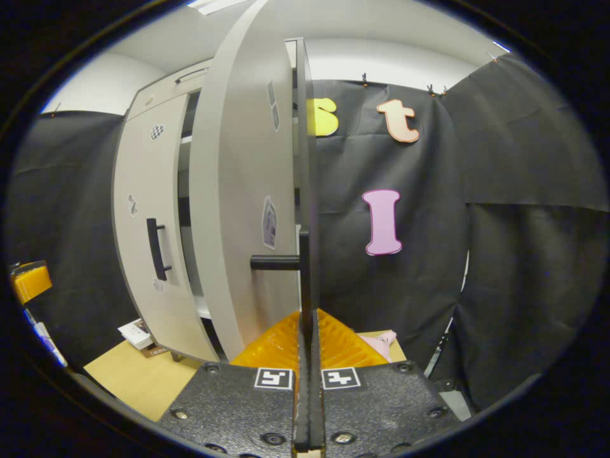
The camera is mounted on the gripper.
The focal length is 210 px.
* **the spot at (x=472, y=208) camera depth:** 30.2 in.
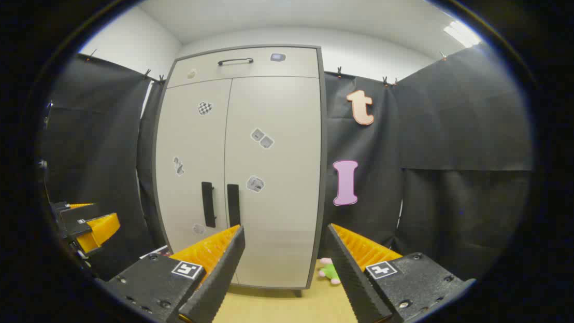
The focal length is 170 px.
* **the spot at (x=378, y=79) camera depth:** 43.5 in.
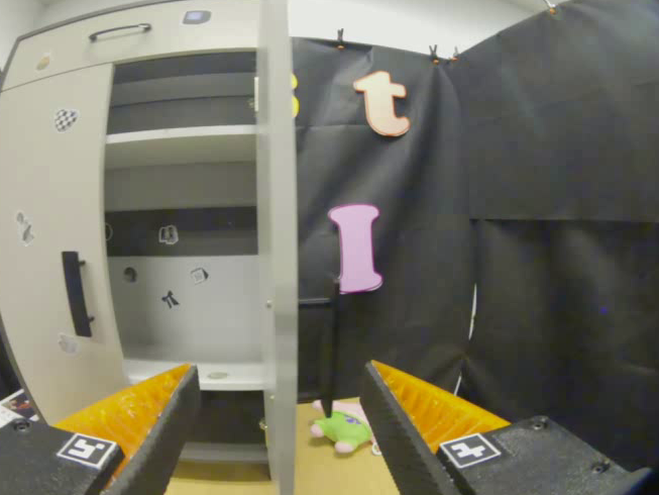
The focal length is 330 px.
* **the spot at (x=359, y=208) camera depth:** 41.7 in.
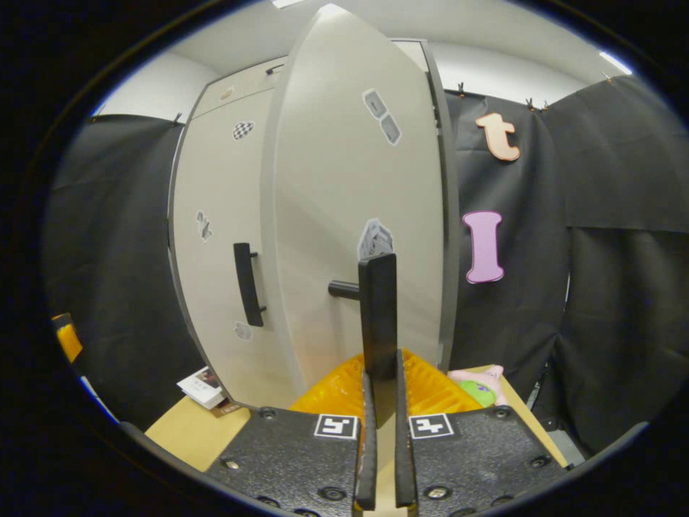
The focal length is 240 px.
* **the spot at (x=336, y=418) camera depth:** 2.6 in.
